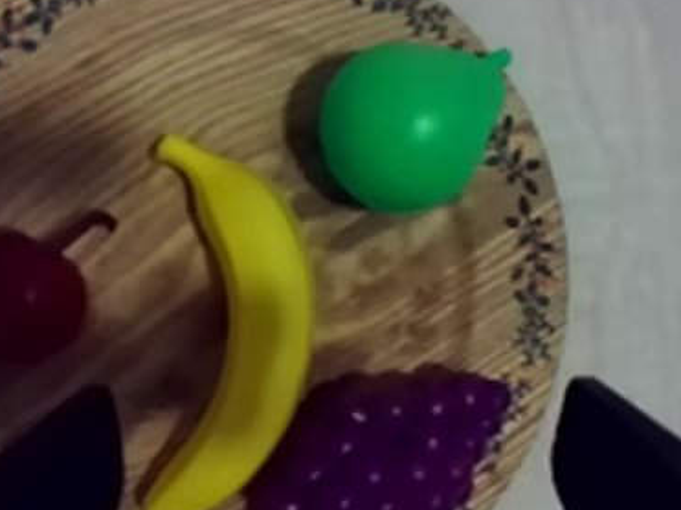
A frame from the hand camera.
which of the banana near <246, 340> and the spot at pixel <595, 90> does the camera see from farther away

the spot at pixel <595, 90>

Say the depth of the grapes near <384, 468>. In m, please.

0.272 meters

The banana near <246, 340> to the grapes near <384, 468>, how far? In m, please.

0.074 meters

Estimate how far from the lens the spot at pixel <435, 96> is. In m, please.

0.266 meters

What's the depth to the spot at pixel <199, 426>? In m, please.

0.281 meters

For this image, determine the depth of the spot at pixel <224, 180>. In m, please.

0.275 meters

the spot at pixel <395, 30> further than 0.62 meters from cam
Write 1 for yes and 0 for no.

0

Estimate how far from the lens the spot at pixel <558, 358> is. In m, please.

0.339 meters

